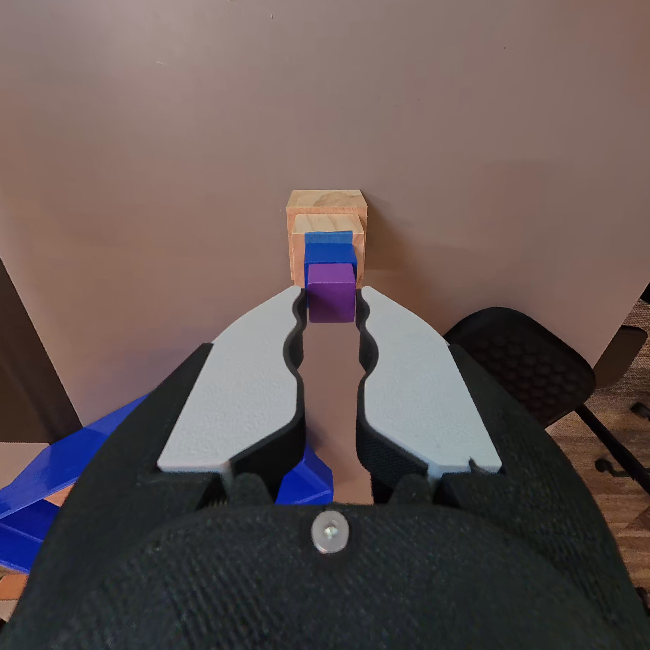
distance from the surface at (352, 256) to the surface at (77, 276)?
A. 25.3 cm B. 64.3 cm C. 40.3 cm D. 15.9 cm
A
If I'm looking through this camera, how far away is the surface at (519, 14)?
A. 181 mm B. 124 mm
A
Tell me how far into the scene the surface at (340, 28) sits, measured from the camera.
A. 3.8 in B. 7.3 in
B
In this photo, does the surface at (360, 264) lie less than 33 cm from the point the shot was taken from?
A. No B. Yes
B
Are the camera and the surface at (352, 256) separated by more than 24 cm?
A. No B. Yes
A
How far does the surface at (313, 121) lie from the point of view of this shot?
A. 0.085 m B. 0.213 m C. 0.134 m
B
